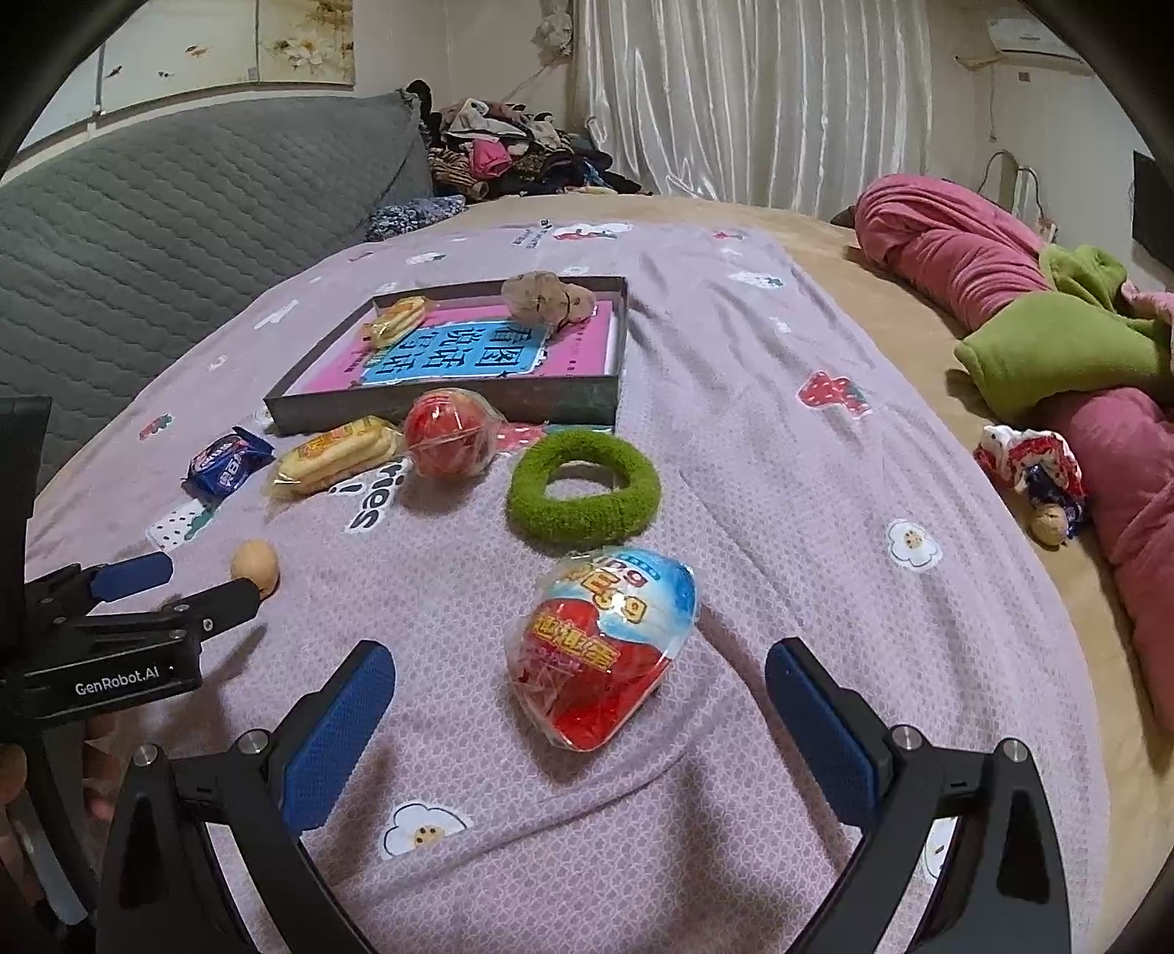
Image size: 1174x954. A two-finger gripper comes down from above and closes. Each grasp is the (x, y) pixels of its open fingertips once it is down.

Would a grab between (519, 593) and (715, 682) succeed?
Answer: Yes

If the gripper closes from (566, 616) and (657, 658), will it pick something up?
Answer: No

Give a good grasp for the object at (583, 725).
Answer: [[517, 611], [695, 698]]

